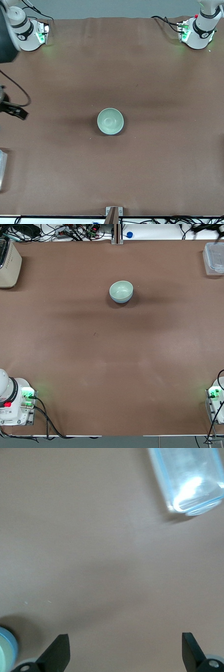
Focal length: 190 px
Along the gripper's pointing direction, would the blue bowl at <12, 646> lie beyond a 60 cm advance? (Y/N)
N
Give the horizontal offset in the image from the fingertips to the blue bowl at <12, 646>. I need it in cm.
Just about 29.2 cm to the left.
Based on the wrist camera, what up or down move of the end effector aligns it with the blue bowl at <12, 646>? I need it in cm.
16.4 cm down.
